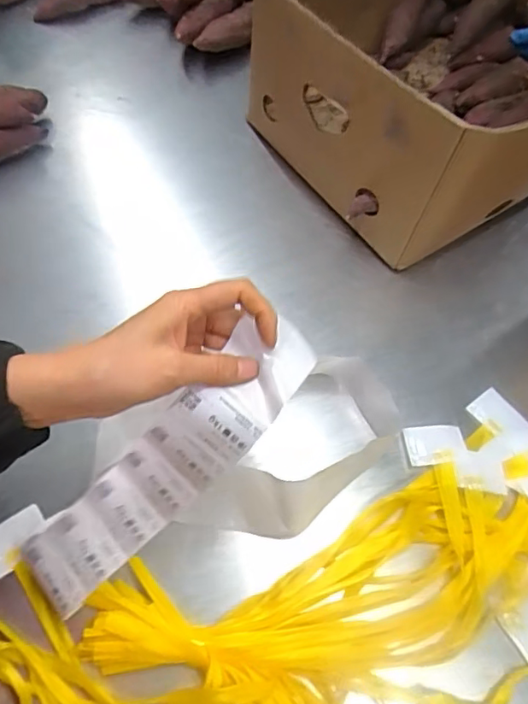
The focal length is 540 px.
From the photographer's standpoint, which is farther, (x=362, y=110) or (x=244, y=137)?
(x=244, y=137)

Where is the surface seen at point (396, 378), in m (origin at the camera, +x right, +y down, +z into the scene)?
(0.141, 0.027, 0.598)

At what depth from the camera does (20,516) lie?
505 millimetres

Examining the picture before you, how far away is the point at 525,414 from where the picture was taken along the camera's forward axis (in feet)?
1.928

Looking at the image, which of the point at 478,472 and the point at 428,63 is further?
the point at 428,63

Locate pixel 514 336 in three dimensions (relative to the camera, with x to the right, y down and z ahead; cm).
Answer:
(28.3, -2.0, 63.2)

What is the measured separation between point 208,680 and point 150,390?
0.257m

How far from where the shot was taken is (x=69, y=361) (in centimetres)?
33.7

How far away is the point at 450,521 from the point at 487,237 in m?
0.362

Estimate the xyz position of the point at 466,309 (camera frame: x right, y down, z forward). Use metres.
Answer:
(0.239, -0.052, 0.654)

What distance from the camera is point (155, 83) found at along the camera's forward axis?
825 mm

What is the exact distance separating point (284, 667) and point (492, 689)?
17.1 cm

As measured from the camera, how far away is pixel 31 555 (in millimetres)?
447

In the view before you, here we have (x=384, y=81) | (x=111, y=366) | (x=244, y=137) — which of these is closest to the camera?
(x=111, y=366)

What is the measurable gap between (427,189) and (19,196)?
52.2 centimetres

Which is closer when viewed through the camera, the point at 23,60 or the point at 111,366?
the point at 111,366

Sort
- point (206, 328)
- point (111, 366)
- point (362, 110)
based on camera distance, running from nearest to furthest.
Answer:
point (111, 366) → point (206, 328) → point (362, 110)

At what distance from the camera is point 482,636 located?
496 mm

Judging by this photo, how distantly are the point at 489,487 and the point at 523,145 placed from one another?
0.330 metres

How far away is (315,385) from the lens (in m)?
0.583

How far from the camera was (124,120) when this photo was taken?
0.769m

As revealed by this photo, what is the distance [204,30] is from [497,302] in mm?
583

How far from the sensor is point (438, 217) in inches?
23.11
